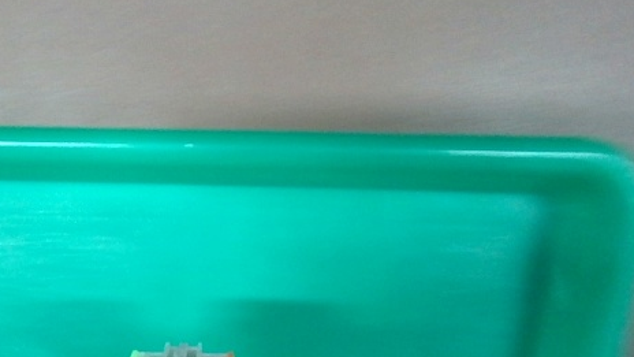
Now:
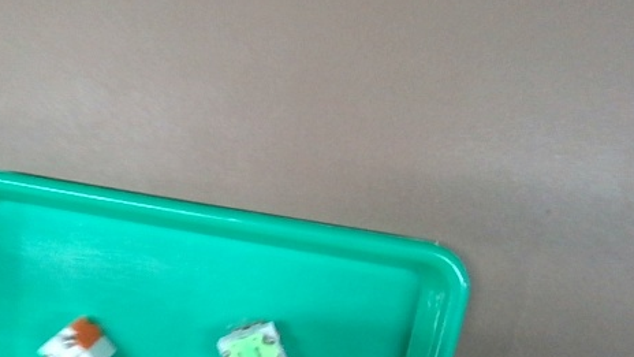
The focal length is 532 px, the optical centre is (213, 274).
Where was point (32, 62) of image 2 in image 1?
out of view
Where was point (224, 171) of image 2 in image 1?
[208, 71]
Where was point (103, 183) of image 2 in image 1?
[3, 124]
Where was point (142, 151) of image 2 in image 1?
[61, 56]
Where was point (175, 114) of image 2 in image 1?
out of view
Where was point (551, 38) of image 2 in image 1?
out of view
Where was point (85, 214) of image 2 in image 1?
out of view
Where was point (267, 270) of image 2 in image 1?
[301, 229]
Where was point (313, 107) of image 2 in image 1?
out of view
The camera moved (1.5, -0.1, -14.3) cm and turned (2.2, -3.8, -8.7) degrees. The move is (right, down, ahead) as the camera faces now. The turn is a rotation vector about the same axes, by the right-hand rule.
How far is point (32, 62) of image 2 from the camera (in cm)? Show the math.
In image 1: out of view, so can't triangulate
Depth by eye: about 34.7 cm
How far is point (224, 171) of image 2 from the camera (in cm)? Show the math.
In image 1: (208, 71)
Lens distortion: small
Corrected for the turn = (208, 71) rotated by (-2.2, 3.8, 8.7) degrees = (272, 98)
Parallax in y = 98 - 171 = -73 px
Pixels from centre = 98 - 274 = -176 px
Depth = (focal length * move down - pixels from centre * move ahead) / parallax = (532 * (-0.1) - (-176) * (-14.3)) / (-73) = (-53.2 - 2516.8) / (-73) = -2570 / (-73) = 35.2 cm
